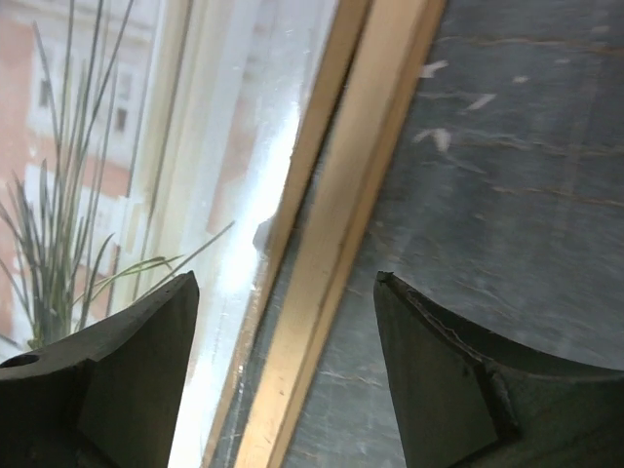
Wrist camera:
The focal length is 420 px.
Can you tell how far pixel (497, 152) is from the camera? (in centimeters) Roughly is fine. approximately 15 cm
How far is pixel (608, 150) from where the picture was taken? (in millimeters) approximately 141 mm
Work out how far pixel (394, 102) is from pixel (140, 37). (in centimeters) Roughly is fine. approximately 11 cm
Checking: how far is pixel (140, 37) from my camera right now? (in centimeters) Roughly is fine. approximately 17 cm
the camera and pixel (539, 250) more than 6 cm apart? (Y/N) Y
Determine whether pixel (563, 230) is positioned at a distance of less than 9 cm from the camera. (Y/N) N
